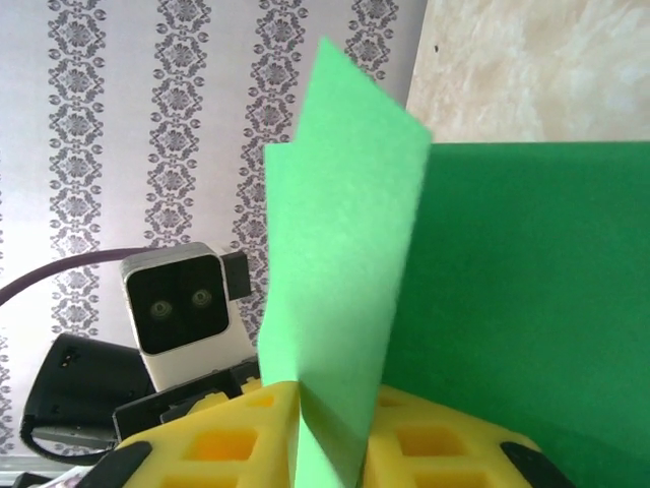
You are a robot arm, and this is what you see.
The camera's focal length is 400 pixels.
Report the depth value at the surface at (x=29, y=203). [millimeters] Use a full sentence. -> The surface at (x=29, y=203) appears at a camera distance of 609 millimetres.
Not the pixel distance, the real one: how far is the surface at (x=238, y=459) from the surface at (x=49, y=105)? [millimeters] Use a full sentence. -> Taking depth into account, the surface at (x=238, y=459) and the surface at (x=49, y=105) are 682 millimetres apart.
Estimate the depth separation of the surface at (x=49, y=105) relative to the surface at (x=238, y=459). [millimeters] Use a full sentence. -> Subtracting the depth of the surface at (x=238, y=459) from that of the surface at (x=49, y=105) gives 505 millimetres.
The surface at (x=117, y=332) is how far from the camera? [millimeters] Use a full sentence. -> The surface at (x=117, y=332) has a depth from the camera of 671 millimetres.
